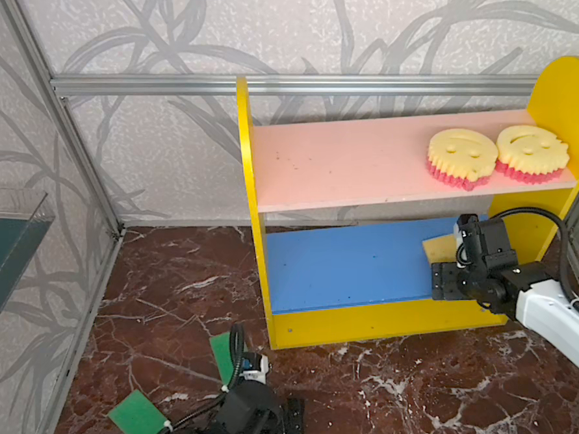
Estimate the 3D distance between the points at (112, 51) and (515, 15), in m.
0.77
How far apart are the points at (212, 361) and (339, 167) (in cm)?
49.1
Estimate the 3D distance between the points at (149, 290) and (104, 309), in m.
0.10
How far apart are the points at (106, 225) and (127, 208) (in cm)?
6.8
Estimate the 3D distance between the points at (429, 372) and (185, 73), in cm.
78.3
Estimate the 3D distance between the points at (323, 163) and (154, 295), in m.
0.57
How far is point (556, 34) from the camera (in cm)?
91.9
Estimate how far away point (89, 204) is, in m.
1.17
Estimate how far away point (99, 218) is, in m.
1.21
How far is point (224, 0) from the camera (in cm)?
86.4
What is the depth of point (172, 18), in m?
0.89
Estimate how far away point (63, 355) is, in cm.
104.7
